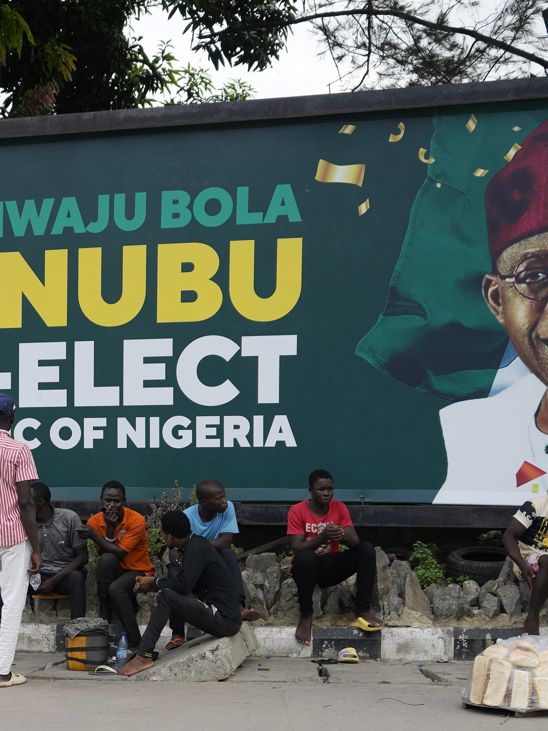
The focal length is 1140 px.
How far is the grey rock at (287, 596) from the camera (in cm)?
842.2
